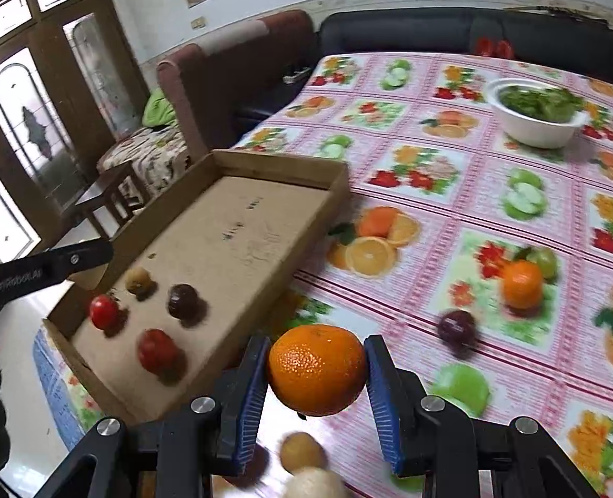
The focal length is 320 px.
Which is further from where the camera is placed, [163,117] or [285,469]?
[163,117]

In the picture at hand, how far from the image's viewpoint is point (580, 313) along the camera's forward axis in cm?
17.3

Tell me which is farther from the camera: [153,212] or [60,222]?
[60,222]

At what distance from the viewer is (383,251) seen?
269 millimetres

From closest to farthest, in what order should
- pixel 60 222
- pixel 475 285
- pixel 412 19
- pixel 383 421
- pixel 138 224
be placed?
pixel 383 421 → pixel 475 285 → pixel 138 224 → pixel 412 19 → pixel 60 222

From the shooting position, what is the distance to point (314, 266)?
0.904ft

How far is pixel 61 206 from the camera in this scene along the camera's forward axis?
7.888 ft

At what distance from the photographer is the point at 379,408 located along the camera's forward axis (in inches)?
3.38

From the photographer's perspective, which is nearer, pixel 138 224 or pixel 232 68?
pixel 138 224

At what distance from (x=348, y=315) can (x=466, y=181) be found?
0.644 ft

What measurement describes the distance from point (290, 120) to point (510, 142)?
0.342 metres

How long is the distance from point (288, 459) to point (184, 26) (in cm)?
299.6

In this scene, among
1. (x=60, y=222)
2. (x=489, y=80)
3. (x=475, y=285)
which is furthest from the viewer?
(x=60, y=222)

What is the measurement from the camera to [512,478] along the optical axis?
0.049 metres

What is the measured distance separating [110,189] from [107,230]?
2.261 ft

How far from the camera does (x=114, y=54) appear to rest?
93.60 inches

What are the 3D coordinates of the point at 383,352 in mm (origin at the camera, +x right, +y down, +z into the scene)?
(26, 35, 103)

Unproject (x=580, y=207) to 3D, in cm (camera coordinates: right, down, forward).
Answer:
(27.5, -4.5, 23.8)

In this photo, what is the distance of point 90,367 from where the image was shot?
0.784 ft

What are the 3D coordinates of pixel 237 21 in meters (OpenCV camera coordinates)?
(-0.509, -1.655, 1.891)

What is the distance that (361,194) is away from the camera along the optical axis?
13.10 inches

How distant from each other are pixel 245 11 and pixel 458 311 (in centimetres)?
240.3

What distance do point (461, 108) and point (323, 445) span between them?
472 millimetres
